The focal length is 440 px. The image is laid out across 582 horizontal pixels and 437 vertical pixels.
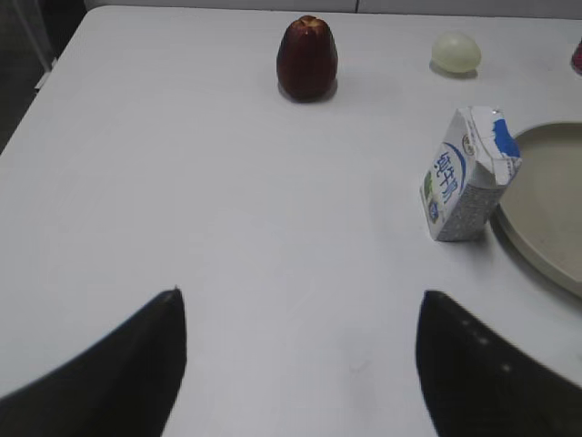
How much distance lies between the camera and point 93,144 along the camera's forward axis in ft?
1.531

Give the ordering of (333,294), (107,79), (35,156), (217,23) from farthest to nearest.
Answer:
1. (217,23)
2. (107,79)
3. (35,156)
4. (333,294)

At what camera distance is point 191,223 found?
0.413 m

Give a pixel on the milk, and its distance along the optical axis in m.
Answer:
[469, 172], 0.354 m

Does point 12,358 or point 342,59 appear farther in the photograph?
point 342,59

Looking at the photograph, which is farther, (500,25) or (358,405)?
(500,25)

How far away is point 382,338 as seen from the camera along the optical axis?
0.358 meters

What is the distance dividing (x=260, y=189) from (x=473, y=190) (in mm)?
197

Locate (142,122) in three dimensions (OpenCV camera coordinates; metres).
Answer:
(-0.167, -0.092, 0.493)

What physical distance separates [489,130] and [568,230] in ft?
0.491

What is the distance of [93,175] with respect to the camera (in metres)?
0.441

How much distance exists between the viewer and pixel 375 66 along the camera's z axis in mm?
599

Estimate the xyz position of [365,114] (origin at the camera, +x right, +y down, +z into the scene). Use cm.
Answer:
(8.5, -10.9, 53.3)

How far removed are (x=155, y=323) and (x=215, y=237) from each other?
31.1cm

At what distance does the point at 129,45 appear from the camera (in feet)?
1.916

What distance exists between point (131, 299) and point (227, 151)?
18.5 centimetres

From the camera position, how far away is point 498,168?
1.101 feet

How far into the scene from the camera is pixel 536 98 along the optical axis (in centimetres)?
57.9
